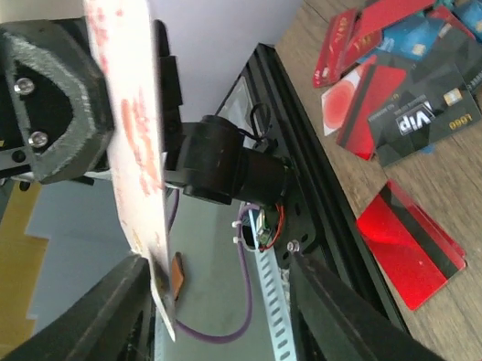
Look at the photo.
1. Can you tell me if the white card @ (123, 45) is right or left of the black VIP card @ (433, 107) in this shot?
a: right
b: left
b
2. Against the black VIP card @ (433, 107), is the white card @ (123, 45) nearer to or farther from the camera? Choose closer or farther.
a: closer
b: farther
a
